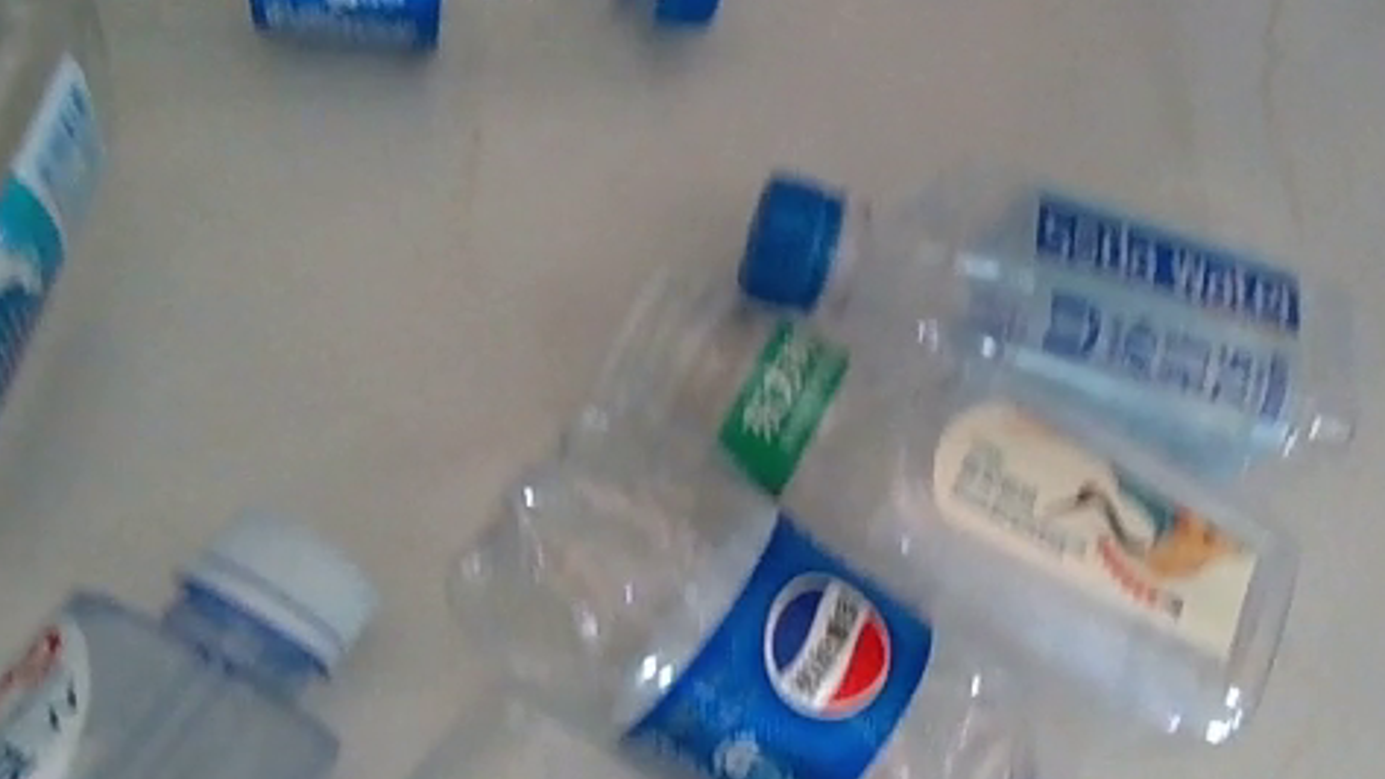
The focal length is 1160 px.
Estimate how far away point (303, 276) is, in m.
0.272
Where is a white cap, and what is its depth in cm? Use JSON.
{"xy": [267, 563], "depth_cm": 21.0}
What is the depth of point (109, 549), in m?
0.239
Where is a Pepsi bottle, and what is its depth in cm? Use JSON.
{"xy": [751, 657], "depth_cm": 21.8}
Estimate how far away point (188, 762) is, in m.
0.191
